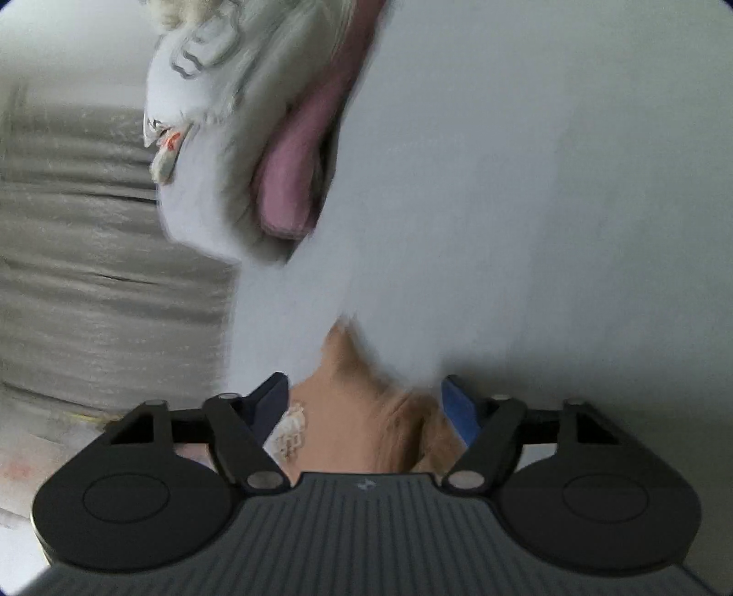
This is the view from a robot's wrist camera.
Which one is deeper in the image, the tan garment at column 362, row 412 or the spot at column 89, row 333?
The spot at column 89, row 333 sits farther back.

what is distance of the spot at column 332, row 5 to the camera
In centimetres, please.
Its depth is about 30.4 cm.

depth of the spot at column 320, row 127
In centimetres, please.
Approximately 37.1 cm.

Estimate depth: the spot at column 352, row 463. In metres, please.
0.232 m, roughly.

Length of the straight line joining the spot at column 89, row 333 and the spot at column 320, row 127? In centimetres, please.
roughly 261.5 cm

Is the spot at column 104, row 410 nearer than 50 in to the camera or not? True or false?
False.

